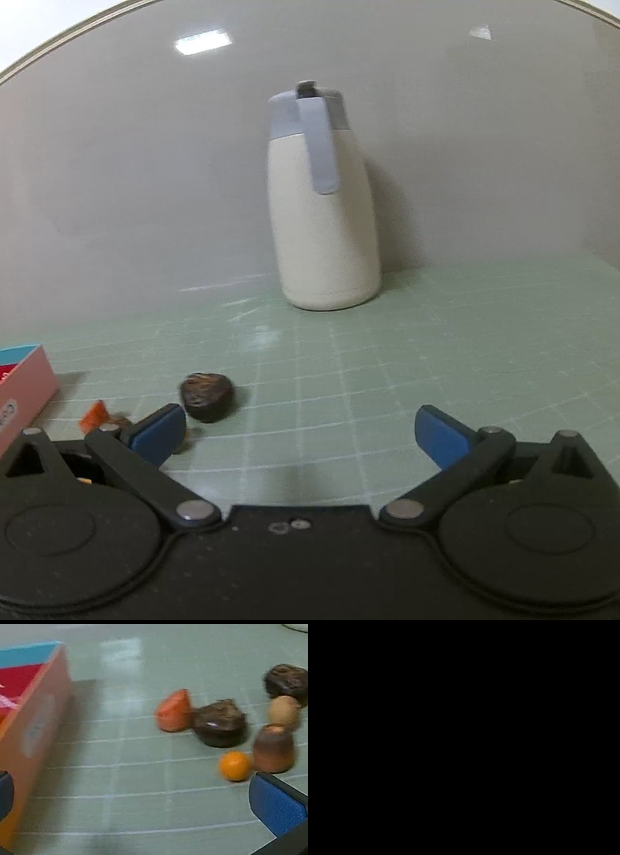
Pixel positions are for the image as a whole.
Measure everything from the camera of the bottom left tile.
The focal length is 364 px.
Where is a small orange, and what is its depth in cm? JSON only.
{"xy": [235, 765], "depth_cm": 21.8}
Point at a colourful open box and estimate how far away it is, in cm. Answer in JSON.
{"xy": [40, 716], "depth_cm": 27.3}
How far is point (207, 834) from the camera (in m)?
0.187
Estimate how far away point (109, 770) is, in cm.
25.8
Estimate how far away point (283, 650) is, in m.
0.416
